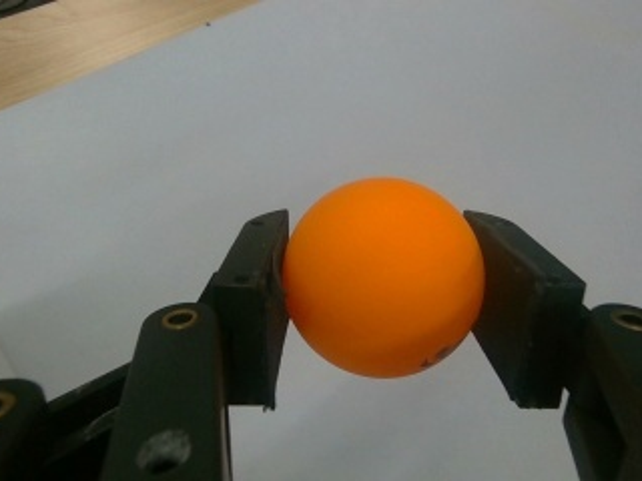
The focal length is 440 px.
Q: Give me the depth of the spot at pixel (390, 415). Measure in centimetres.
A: About 20.1 centimetres.
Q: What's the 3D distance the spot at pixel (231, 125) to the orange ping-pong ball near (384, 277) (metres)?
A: Around 0.213 metres, point to point.
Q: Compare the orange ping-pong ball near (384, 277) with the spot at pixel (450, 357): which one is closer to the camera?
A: The orange ping-pong ball near (384, 277) is nearer.
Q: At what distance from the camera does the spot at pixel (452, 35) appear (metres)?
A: Depth: 0.328 metres.
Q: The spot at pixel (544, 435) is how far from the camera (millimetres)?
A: That's 203 millimetres.
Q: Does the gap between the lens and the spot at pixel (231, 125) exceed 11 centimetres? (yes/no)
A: Yes
